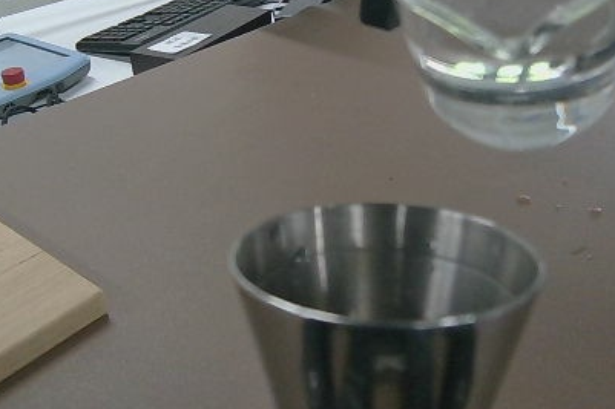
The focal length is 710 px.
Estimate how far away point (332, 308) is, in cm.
12.3
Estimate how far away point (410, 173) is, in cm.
54.6
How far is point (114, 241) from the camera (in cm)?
48.4
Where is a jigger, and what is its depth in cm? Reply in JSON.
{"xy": [388, 310], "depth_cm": 12.4}
